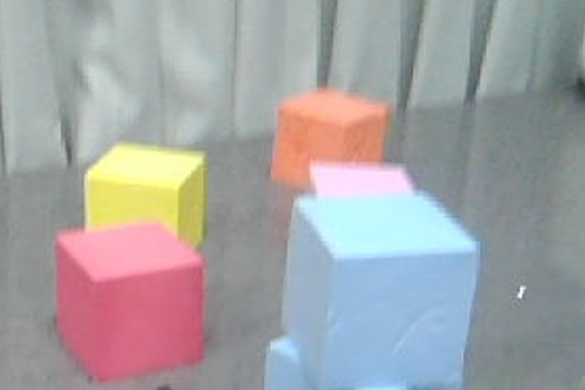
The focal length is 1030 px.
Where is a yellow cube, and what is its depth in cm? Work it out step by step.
Pixel: (137, 181)
Edge pixels: (87, 185), (204, 200)
Size in the image = sqrt((204 - 87)^2 + (200 - 185)^2) = 118 px
Physical size: about 7.7 cm
Depth = focal length * physical size / size in the image = 1030 * 7.7 / 118 = 67.2 cm
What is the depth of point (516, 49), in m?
1.03
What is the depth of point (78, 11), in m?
0.81
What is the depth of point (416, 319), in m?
0.40
